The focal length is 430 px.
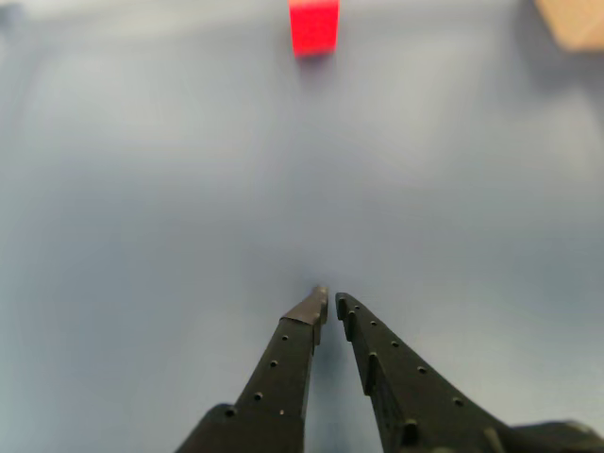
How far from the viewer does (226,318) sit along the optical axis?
156 mm

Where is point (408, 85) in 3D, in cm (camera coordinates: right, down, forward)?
(4.9, -5.5, 17.4)

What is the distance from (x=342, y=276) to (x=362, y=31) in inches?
4.37

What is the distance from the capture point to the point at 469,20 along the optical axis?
0.180 meters

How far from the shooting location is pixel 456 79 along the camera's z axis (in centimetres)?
17.3

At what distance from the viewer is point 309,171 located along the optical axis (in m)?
0.168

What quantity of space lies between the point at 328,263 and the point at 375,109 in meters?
0.066

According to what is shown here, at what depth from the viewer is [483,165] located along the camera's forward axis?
0.162 metres

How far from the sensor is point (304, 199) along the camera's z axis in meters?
0.165

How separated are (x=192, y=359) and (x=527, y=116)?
0.173m

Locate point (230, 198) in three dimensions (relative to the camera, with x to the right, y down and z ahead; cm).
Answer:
(-2.4, -0.6, 16.8)

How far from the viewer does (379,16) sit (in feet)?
0.603

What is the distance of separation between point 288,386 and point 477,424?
40 mm

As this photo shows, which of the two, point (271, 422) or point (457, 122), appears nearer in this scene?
point (271, 422)

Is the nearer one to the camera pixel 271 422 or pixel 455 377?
pixel 271 422

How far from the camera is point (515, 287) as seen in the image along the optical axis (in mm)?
148

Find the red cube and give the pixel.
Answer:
[314,26]
